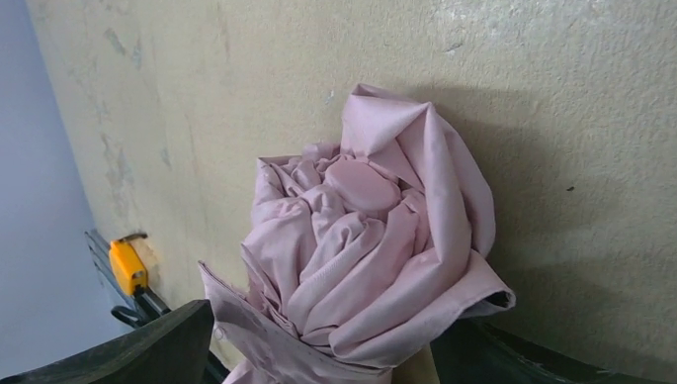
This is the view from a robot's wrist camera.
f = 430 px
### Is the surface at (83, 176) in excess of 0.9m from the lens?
no

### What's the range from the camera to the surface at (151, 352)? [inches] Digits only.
3.6

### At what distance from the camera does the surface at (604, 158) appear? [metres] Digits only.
0.099

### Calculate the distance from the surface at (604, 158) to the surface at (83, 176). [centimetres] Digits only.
62.1

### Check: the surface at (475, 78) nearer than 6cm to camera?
no

